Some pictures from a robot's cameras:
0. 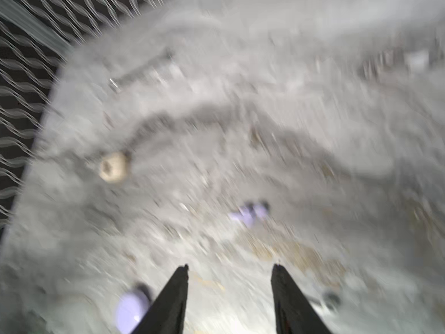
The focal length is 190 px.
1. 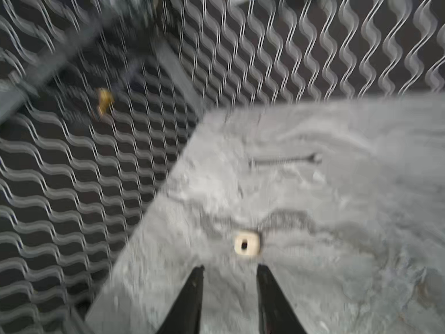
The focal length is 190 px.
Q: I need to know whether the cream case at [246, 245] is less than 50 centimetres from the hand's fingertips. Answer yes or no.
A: Yes
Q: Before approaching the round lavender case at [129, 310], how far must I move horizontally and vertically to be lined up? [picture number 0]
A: Just 13 centimetres to the left and 18 centimetres down.
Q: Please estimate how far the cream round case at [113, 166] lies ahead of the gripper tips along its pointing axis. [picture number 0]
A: The cream round case at [113, 166]: 24 centimetres.
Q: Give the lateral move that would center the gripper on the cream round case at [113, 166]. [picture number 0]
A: It comes to 20 centimetres to the left.
